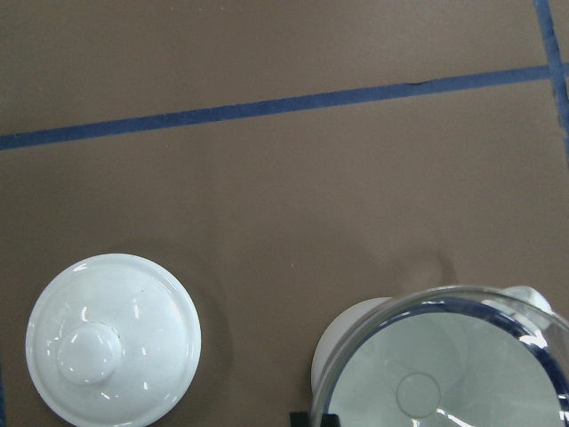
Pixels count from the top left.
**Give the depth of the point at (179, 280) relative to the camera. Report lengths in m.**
0.271 m

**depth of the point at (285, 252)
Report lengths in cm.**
27.1 cm

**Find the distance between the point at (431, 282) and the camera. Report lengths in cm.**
26.9 cm

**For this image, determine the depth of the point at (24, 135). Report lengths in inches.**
11.0 in

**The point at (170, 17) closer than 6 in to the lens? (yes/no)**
No

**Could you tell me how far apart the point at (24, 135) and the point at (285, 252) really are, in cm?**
19.4 cm

